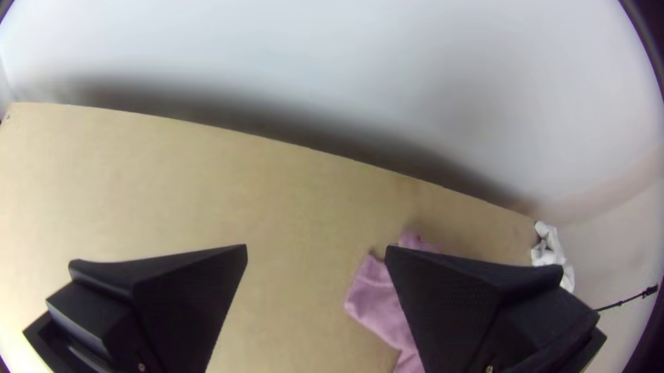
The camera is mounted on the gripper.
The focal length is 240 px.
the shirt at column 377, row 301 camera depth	20.0 cm.
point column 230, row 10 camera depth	18.5 cm.
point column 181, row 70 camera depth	25.4 cm.
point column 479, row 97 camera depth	26.0 cm.
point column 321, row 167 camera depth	22.9 cm.
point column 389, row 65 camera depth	24.7 cm.
